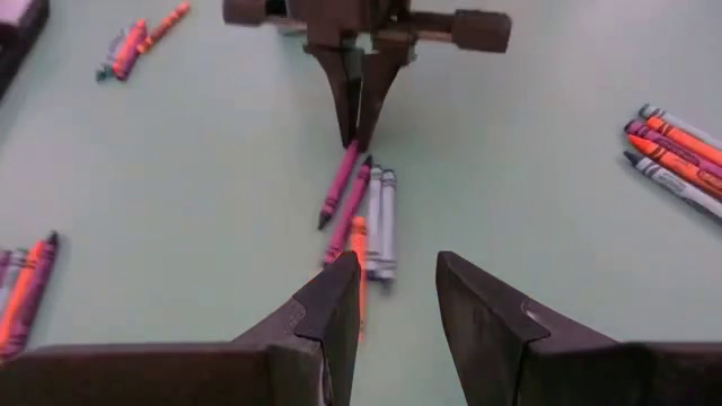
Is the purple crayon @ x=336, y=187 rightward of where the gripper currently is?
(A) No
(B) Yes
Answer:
A
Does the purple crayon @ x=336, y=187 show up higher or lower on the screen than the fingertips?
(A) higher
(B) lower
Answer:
A
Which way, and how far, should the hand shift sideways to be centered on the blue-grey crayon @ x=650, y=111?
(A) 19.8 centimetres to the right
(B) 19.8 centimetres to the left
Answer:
A
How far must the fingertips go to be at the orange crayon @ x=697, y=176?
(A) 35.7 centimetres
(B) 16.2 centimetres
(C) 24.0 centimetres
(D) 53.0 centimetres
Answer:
C
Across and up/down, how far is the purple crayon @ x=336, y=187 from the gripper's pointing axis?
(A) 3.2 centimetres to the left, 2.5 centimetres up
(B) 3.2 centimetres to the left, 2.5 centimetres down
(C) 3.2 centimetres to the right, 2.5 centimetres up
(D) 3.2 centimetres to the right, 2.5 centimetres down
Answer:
B
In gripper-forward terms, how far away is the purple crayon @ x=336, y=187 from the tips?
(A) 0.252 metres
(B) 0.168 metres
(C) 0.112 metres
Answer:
B
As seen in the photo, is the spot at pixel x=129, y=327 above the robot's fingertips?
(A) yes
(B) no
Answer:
B
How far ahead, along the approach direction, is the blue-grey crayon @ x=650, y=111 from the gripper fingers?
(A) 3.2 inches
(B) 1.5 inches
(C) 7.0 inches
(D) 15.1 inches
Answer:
C
